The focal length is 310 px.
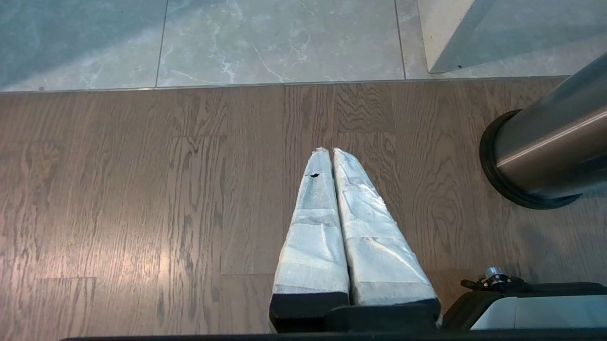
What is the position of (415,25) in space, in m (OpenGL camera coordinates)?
(0.288, 0.385, -0.783)

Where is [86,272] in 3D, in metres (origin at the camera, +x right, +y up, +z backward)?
(-0.443, -0.197, -0.626)

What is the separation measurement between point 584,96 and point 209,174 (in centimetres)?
66.6

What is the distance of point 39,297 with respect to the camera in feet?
2.015

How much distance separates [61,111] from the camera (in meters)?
0.729

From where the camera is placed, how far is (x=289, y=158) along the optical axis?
689 mm

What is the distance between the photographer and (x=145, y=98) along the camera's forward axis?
736mm

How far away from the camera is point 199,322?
59.5 cm

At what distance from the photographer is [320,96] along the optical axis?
73.1cm

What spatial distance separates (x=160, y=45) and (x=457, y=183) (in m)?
0.789

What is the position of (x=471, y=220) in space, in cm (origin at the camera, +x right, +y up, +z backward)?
(35.4, -9.4, -64.4)

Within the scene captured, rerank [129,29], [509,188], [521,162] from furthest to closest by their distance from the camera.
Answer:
[129,29] > [509,188] > [521,162]

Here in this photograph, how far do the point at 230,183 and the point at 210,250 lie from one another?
147 millimetres

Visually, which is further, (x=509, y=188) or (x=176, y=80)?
(x=176, y=80)

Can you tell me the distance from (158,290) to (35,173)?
397 millimetres

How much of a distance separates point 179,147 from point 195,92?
0.471 ft

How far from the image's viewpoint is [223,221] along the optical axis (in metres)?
0.650

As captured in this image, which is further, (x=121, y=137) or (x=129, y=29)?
(x=129, y=29)

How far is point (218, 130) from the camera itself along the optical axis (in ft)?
2.329

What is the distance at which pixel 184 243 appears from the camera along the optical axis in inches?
25.11

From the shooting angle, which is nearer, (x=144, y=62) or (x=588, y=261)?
(x=588, y=261)

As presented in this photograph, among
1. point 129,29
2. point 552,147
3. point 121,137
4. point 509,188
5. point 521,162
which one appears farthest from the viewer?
point 129,29

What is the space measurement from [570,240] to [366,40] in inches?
24.90
